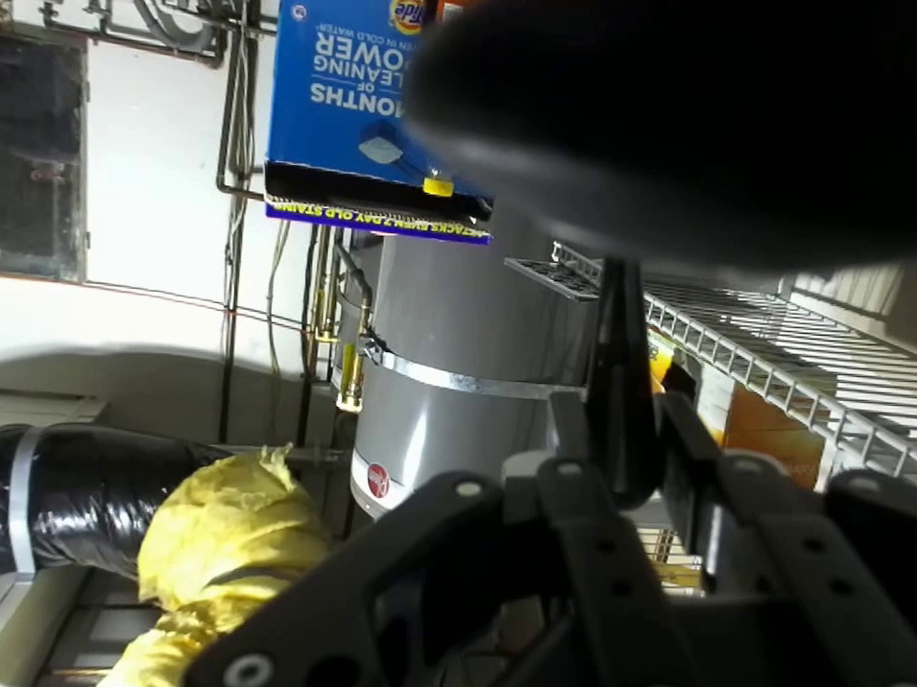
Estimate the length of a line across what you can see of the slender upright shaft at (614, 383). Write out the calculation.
Physical size ≈ 1.5 cm
Endpoints: (588, 386), (651, 379)
Apparent size = √((651 − 588)² + (386 − 379)²) = 63 px
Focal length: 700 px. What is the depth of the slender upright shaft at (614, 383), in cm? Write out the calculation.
Distance = focal length × physical size ÷ apparent size = 700 × 1.5 ÷ 63 = 16.7 cm
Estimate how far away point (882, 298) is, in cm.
83.8
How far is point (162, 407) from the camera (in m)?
2.480
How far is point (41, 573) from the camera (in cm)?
183.4
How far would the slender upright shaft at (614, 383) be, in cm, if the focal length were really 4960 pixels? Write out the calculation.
Distance = focal length × physical size ÷ apparent size = 4960 × 1.5 ÷ 63 = 118.1 cm
